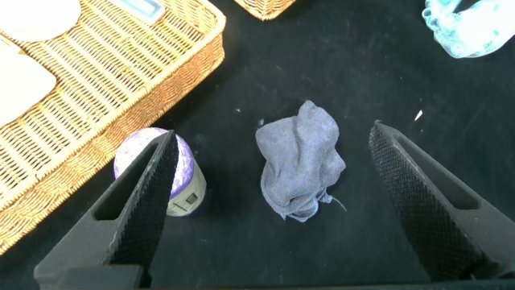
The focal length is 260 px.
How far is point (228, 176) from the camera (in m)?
0.32
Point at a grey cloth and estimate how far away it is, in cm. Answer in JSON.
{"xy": [304, 166], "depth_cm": 26.7}
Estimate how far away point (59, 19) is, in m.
0.36
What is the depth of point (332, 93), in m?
0.37
